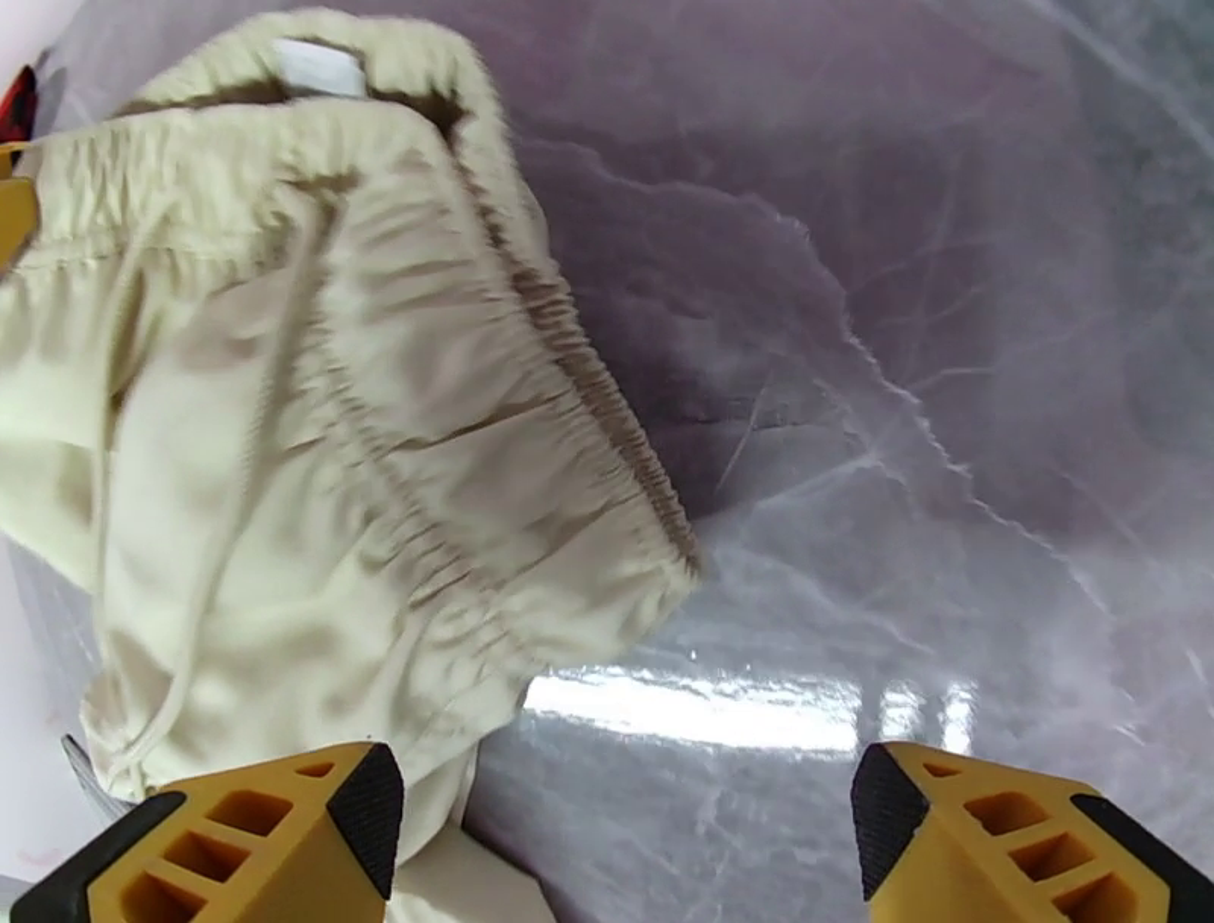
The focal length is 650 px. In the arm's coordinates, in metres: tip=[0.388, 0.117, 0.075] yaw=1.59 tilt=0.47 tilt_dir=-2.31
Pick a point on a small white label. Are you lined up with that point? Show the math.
Small white label: at (313, 69)
Going straight down, the gripper lands at: (724, 631)
Error right in the picture: about -0.083 m
Error up in the picture: about 0.135 m
Picture right, in the arm's axes = (cos(yaw), sin(yaw)) = (cos(1.59), sin(1.59)) = (-0.019, 1.000)
Picture up, in the arm's axes = (-sin(yaw), cos(yaw)) = (-1.000, -0.019)
Move = error right * picture right + error up * picture up = -0.083 * (-0.019, 1.000) + 0.135 * (-1.000, -0.019) = (-0.133, -0.086) m
Target = tip + move = (0.388, 0.117) + (-0.133, -0.086) = (0.255, 0.031) m
Distance to move = sqrt((-0.133)^2 + (-0.086)^2) = 0.158 m
Lined up (within 0.02 m)? 0.158 >= 0.02, so no
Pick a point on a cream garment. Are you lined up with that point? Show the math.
Cream garment: at (317, 430)
Going straight down, the gripper lands at: (724, 631)
Error right in the picture: about -0.063 m
Error up in the picture: about 0.052 m
Picture right, in the arm's axes = (cos(yaw), sin(yaw)) = (cos(1.59), sin(1.59)) = (-0.019, 1.000)
Picture up, in the arm's axes = (-sin(yaw), cos(yaw)) = (-1.000, -0.019)
Move = error right * picture right + error up * picture up = -0.063 * (-0.019, 1.000) + 0.052 * (-1.000, -0.019) = (-0.051, -0.064) m
Target = tip + move = (0.388, 0.117) + (-0.051, -0.064) = (0.337, 0.053) m
Distance to move = sqrt((-0.051)^2 + (-0.064)^2) = 0.082 m
Lined up (within 0.02 m)? 0.082 >= 0.02, so no
